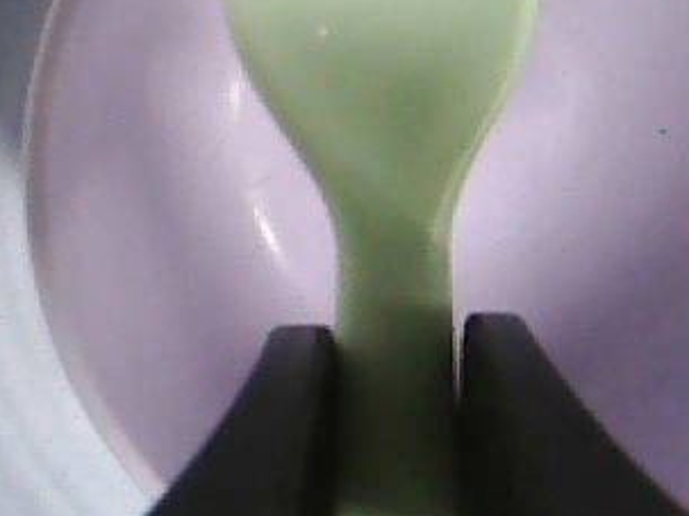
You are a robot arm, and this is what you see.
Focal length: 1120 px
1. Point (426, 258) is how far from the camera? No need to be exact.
11 centimetres
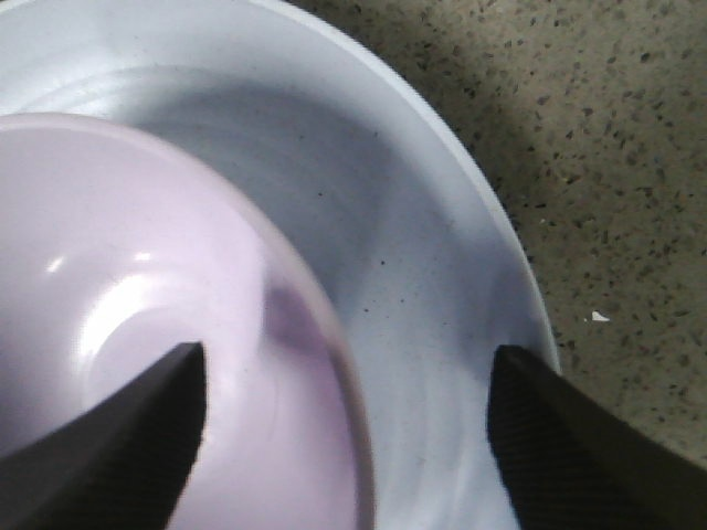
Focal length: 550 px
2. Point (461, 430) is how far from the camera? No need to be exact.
14 centimetres
